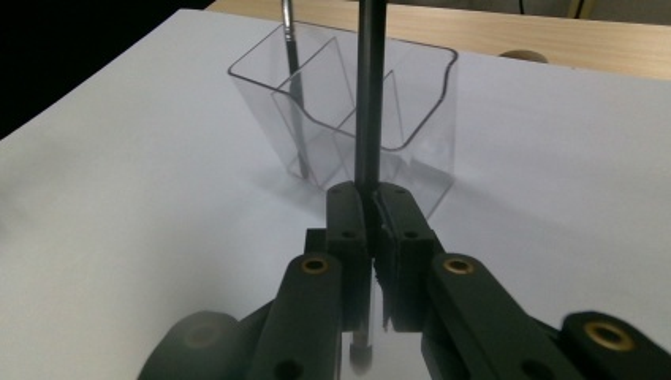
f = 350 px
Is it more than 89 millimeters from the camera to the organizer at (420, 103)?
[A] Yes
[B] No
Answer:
A
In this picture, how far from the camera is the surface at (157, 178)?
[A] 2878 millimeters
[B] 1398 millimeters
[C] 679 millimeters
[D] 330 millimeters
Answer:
D
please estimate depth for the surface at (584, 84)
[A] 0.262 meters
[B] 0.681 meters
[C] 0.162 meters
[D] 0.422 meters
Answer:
A
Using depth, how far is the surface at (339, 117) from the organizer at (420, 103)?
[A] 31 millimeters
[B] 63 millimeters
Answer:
B
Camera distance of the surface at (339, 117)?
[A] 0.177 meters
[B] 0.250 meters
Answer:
B
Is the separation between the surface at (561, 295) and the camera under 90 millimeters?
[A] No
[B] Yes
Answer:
A
